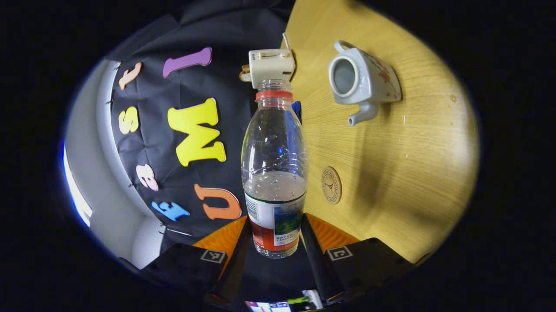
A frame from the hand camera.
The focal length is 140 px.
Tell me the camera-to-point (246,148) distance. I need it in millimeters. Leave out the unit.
104
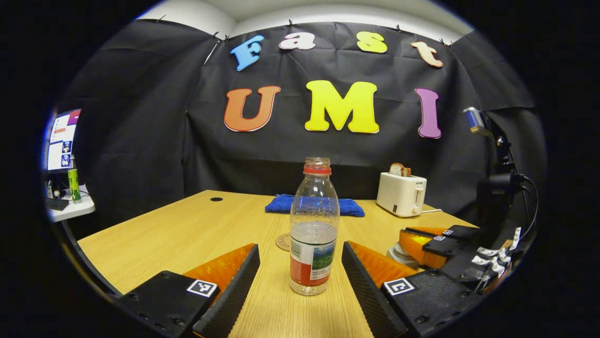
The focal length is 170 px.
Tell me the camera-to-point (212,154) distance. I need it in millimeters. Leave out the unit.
738
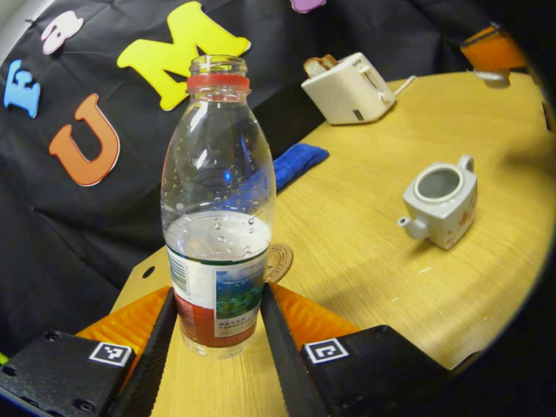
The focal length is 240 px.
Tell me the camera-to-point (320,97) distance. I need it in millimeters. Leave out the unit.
525
